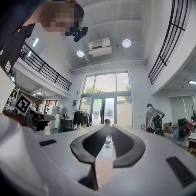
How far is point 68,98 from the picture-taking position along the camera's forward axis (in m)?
4.547

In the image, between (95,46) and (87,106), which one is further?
(87,106)

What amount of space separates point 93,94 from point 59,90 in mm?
2417

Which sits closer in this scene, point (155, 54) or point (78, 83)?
point (155, 54)

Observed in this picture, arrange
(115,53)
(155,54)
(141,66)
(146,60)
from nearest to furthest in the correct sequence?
(155,54)
(146,60)
(141,66)
(115,53)

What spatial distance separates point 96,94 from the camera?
393.6 cm

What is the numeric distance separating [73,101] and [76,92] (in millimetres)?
686

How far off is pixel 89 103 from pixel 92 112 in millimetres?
596

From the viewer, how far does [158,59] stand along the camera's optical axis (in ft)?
4.667

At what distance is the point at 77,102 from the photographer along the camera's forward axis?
13.189 ft

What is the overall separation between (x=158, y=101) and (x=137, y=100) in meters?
1.285

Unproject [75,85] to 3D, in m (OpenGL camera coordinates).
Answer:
(-1.851, 0.970, -4.648)

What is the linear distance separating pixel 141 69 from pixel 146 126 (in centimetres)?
371.9

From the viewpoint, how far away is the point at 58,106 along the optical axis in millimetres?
4205

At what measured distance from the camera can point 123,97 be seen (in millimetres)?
3213

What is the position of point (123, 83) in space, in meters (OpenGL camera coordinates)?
(1.635, 0.959, -3.483)

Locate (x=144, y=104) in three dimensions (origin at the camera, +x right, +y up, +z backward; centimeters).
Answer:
(235.4, -37.0, -237.2)

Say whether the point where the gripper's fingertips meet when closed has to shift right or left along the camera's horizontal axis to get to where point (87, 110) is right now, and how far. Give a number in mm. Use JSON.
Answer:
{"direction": "left", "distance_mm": 665}

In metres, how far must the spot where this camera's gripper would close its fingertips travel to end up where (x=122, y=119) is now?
3.241

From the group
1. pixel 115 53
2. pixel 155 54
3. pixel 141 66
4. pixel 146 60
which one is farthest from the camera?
pixel 115 53

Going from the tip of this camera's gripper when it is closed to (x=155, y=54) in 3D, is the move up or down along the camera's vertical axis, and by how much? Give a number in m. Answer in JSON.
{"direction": "up", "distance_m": 2.279}

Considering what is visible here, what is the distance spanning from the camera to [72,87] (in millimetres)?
4693

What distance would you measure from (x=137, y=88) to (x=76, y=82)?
4561 millimetres

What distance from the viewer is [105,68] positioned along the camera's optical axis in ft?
13.337

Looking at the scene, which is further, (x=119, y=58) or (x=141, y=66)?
(x=119, y=58)

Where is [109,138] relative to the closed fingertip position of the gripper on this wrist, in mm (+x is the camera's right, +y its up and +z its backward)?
(498, -2067, -2512)

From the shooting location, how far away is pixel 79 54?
3387 mm
